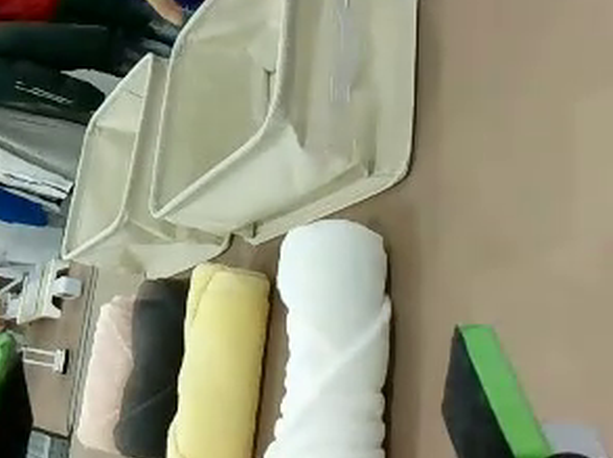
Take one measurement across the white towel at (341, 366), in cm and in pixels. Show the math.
Actual span ≈ 6.9 cm
Opposite edges: (287, 364), (385, 368)
Span in pixels = sqrt((385 - 287)^2 + (368 - 364)^2) = 98 px
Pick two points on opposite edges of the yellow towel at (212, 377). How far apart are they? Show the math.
Actual span ≈ 7.7 cm
Opposite edges: (180, 373), (261, 383)
Span in pixels = sqrt((261 - 180)^2 + (383 - 373)^2) = 82 px
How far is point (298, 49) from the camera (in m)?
0.57
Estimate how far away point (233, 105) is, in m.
0.84
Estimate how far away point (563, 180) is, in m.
0.44
